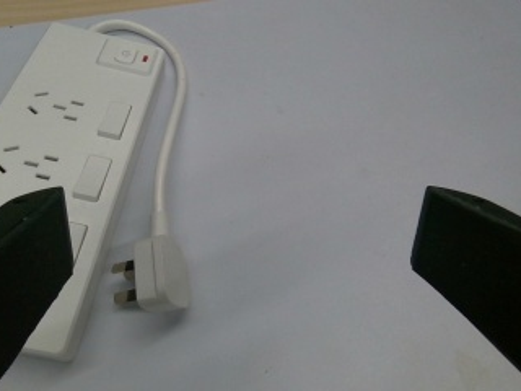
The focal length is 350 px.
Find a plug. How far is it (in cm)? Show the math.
Pixel: (157, 269)
Edge pixels: (150, 238), (150, 310)
Size in pixels = 310 - 238 = 72 px
Actual size ≈ 3.5 cm
Distance from the camera = focal length · actual size / size in pixels = 350 · 3.5 / 72 = 17.0 cm
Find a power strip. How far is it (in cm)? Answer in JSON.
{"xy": [61, 139], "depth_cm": 20.7}
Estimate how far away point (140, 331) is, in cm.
18.8
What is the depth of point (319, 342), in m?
0.20
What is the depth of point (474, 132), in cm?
31.4
